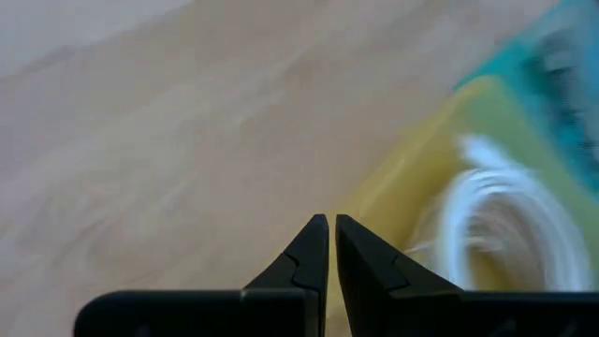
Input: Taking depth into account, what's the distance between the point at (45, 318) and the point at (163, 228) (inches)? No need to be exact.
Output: 3 inches
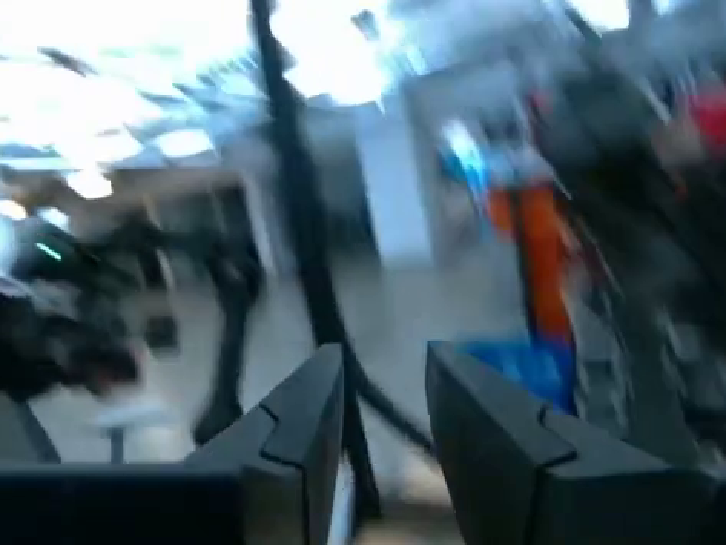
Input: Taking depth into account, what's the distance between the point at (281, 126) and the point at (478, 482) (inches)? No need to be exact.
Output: 23 inches
